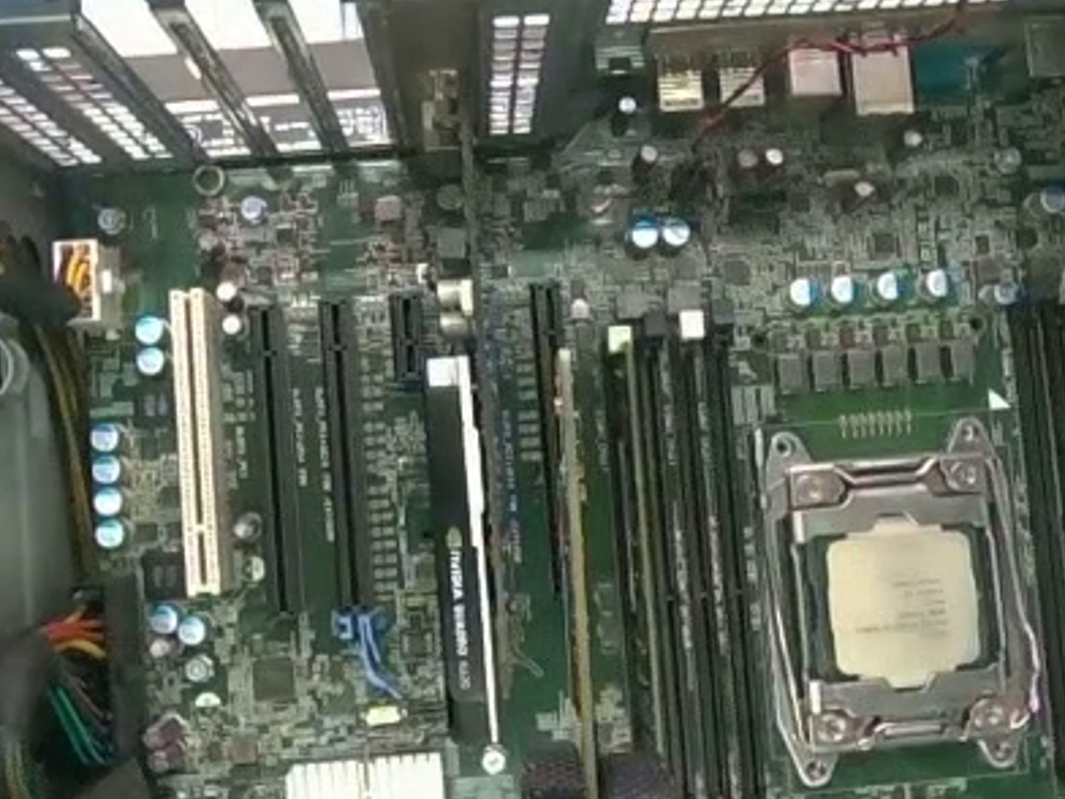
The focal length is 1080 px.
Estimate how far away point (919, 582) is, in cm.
31.0
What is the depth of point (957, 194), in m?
0.33
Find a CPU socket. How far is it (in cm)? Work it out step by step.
Pixel: (897, 642)
Edges: (881, 459), (913, 743)
Size in pixels = √((913 − 881)² + (743 − 459)²) = 286 px
Actual size ≈ 8.2 cm
Depth = focal length × actual size ÷ size in pixels = 1080 × 8.2 ÷ 286 = 31.0 cm
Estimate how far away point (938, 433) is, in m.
0.32
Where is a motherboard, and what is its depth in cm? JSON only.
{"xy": [729, 466], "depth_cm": 31.5}
